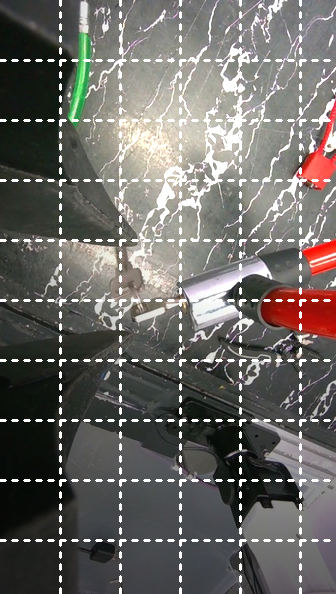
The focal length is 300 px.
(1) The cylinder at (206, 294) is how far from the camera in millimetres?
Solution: 132 millimeters
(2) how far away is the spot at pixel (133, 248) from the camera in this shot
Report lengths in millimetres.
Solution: 369 millimeters
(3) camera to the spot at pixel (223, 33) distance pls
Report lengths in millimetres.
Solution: 304 millimeters
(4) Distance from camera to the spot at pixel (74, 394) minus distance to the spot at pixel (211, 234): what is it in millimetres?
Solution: -302 millimeters
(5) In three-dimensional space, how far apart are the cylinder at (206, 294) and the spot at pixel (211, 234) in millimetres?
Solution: 259 millimeters
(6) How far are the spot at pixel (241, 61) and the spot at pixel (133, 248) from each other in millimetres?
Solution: 230 millimeters
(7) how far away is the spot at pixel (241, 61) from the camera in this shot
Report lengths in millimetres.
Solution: 315 millimeters
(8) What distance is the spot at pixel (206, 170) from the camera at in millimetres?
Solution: 349 millimeters
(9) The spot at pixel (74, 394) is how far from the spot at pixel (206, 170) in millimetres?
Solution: 328 millimeters
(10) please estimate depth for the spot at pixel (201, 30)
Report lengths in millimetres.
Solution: 300 millimeters
